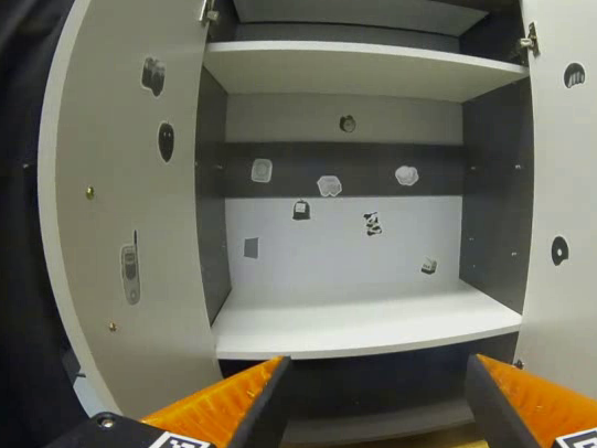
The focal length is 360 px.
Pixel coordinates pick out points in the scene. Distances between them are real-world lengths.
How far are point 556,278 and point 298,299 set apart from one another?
0.428m

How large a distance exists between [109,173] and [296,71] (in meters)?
0.379

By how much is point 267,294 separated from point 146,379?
436 mm

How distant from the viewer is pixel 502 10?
1.377 ft

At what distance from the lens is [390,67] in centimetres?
45.9

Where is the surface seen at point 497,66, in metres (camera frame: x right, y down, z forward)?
(0.274, -0.260, 0.401)

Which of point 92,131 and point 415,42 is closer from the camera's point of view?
point 92,131

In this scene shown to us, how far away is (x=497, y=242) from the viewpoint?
52.9 cm

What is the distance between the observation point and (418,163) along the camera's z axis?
0.649 metres

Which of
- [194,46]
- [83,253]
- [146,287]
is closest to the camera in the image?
[83,253]

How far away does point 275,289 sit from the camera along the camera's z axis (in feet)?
2.248

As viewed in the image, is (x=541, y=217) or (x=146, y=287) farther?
(x=541, y=217)

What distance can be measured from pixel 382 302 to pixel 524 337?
25.2cm

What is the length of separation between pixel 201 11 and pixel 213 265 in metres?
0.415

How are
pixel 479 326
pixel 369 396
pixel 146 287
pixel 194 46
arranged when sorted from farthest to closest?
pixel 369 396
pixel 479 326
pixel 194 46
pixel 146 287

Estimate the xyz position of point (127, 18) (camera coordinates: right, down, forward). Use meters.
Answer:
(-0.129, -0.153, 0.183)

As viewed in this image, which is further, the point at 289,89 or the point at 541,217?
the point at 289,89

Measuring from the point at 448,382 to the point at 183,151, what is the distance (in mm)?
637

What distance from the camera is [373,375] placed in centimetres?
63.8

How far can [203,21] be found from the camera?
355mm

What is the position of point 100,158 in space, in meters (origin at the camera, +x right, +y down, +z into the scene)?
(-0.126, -0.043, 0.194)

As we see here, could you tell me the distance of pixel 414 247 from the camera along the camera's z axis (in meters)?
0.677

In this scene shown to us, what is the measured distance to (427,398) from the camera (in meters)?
0.536
